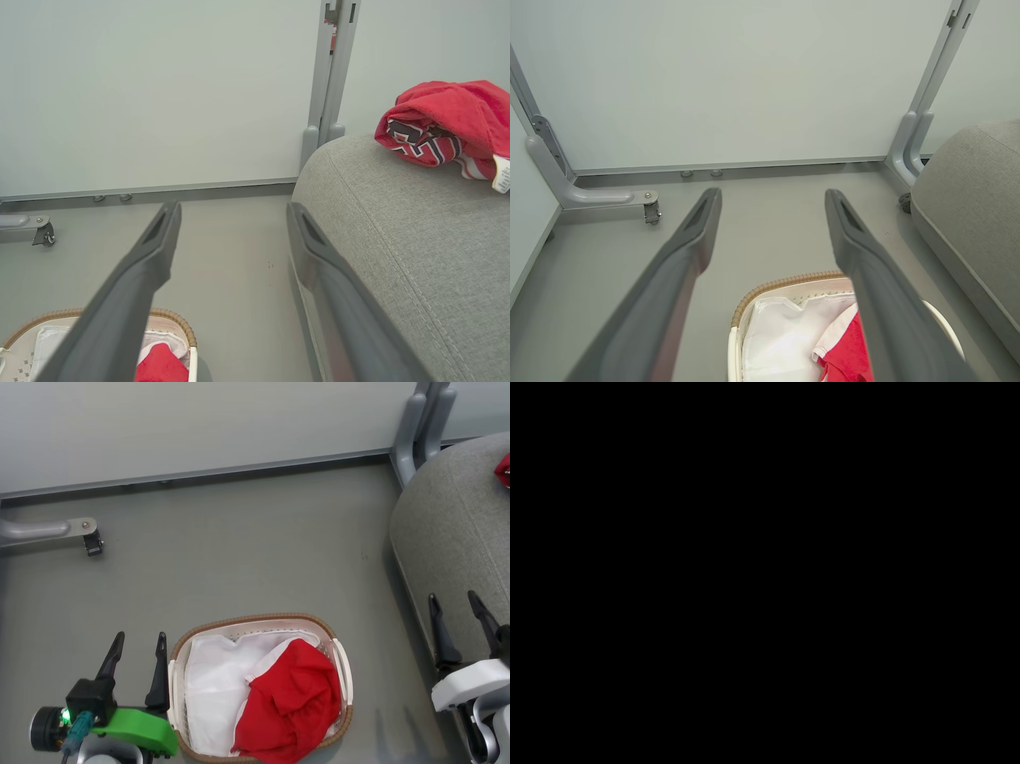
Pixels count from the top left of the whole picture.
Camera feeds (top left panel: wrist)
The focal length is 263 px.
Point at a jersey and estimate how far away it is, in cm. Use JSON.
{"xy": [460, 124], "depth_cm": 24.6}
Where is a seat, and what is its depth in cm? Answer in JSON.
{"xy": [417, 246], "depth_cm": 24.6}
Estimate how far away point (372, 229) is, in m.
0.286
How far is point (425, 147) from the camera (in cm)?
29.3
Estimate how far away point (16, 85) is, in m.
0.640
